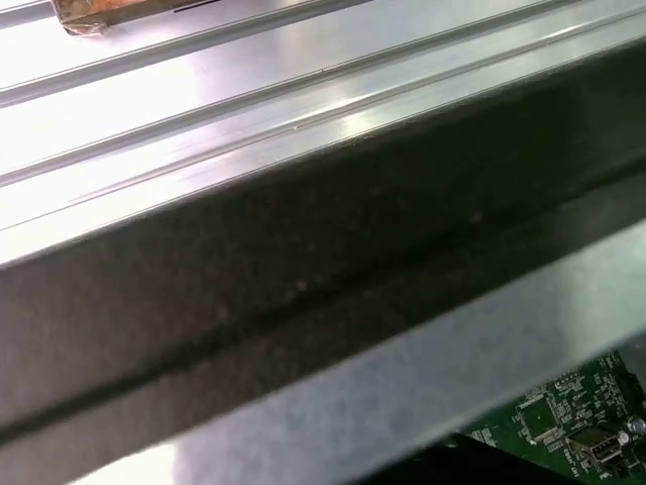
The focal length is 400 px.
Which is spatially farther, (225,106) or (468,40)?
(468,40)

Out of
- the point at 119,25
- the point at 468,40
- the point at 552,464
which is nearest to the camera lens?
the point at 552,464

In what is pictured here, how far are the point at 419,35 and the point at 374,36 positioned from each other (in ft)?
0.081

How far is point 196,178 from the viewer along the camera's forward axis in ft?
0.633

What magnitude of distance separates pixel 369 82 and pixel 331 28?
0.116 feet

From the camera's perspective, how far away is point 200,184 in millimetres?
193

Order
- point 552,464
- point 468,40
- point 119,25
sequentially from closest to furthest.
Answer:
point 552,464, point 119,25, point 468,40

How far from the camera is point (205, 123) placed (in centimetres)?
19.6

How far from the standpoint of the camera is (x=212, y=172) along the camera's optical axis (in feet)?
0.637

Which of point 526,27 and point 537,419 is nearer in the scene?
point 537,419

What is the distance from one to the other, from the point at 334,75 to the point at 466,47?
0.252 feet

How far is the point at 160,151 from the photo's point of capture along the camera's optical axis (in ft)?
0.631

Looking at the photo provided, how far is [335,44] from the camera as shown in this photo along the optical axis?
210 millimetres

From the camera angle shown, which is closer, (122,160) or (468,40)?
(122,160)

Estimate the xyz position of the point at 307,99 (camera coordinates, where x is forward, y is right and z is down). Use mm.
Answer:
(204, -7, -75)

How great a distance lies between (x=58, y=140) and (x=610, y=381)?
282mm

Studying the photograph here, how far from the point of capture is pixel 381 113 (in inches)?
8.20

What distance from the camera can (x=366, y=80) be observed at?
0.210 m

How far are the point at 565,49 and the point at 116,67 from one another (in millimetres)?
245

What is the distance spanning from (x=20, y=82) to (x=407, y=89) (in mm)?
190

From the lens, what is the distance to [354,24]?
0.212 m

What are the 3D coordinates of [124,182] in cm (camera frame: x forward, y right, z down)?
(18.8, -9.3, -3.0)

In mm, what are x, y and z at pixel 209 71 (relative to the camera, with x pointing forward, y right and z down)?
(200, -56, -88)
